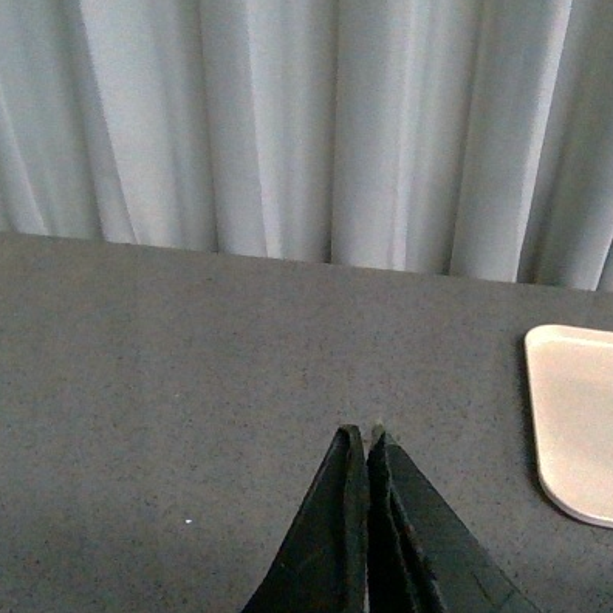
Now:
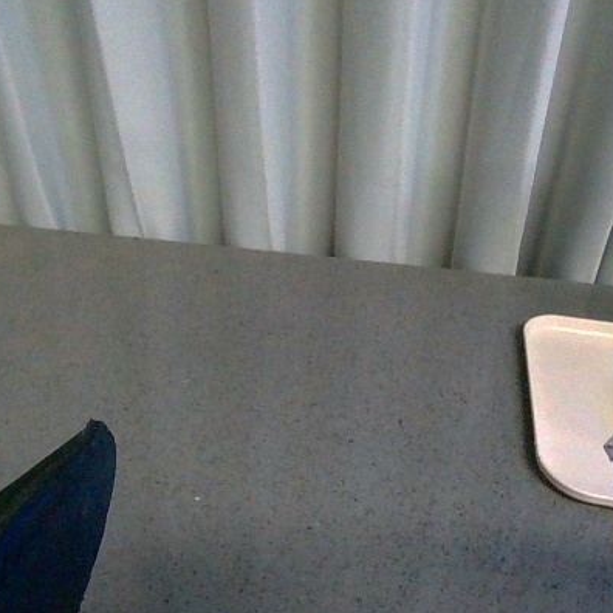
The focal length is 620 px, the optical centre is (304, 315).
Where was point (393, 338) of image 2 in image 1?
[391, 349]
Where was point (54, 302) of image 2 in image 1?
[44, 312]
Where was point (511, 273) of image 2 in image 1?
[511, 280]
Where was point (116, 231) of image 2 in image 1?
[108, 236]
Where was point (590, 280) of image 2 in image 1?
[592, 287]
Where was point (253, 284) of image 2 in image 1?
[247, 292]
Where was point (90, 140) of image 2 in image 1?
[81, 144]
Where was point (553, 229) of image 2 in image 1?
[554, 235]
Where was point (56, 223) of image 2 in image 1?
[46, 228]
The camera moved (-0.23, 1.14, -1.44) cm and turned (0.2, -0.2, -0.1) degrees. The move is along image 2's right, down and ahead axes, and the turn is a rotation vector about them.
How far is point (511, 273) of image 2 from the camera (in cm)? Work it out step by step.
In image 1: (511, 280)
Lens distortion: small
Without the rotation = (511, 280) rotated by (-0.2, 0.2, 0.1) degrees = (513, 282)
Shift in y = 282 − 273 = 9 px, too small to triangulate
Estimated depth ≈ 69.6 cm
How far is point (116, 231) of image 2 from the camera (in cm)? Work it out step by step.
In image 1: (108, 236)
Lens distortion: small
Without the rotation = (108, 236) rotated by (-0.2, 0.2, 0.1) degrees = (111, 238)
Shift in y = 238 − 231 = 7 px, too small to triangulate
Estimated depth ≈ 74.9 cm
